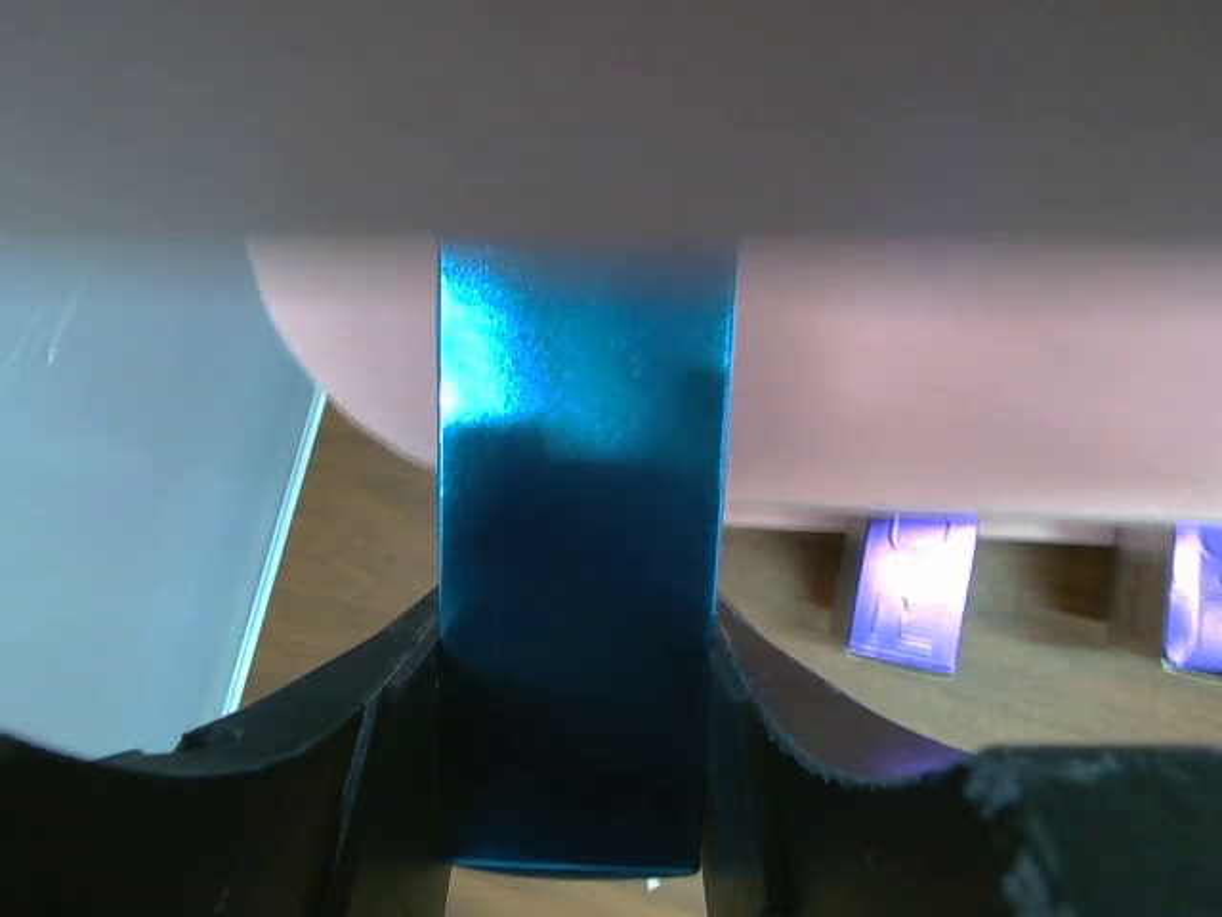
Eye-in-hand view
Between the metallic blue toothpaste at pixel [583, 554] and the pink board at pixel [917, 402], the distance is 3.8 in.
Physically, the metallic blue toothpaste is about 3.4 in in length.
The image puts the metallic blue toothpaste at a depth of 4.1 in.
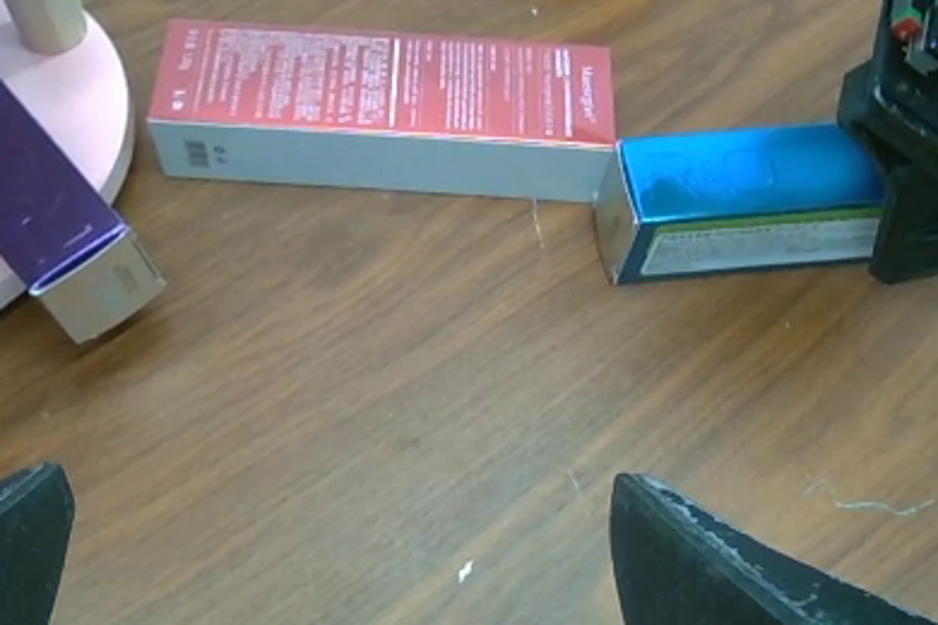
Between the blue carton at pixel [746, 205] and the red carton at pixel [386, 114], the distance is 5.9 in.
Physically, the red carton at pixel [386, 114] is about 7.6 in in length.
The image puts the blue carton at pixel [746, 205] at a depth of 14.3 in.
